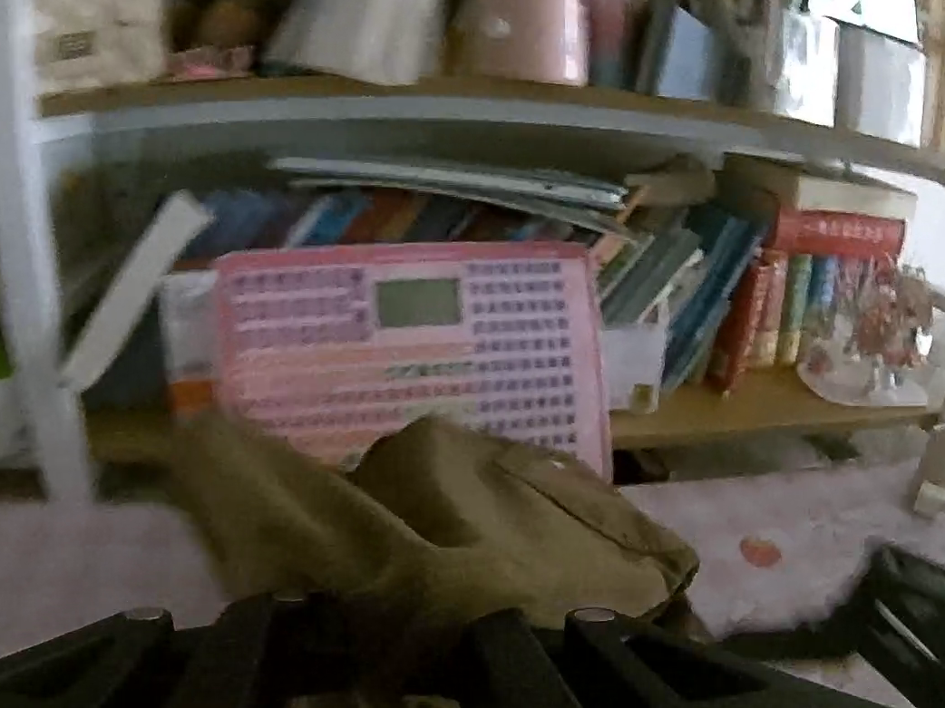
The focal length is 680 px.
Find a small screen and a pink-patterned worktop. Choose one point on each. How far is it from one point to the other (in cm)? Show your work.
Small screen: at (420, 303), depth ~ 51.9 cm
Pink-patterned worktop: at (13, 574), depth ~ 44.1 cm
Offset in the image plane ~ 36.5 cm
Depth offset = 51.9 - 44.1 = 7.8 cm
Total distance = sqrt(offset in the image plane**2 + depth offset**2) = sqrt(36.5**2 + 7.8**2) = 37.3 cm
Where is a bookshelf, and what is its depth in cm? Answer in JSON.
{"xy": [375, 111], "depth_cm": 54.5}
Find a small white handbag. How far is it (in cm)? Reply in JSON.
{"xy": [94, 21], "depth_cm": 40.0}
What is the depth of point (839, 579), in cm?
41.9
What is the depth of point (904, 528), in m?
0.466
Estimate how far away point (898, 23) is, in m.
0.394
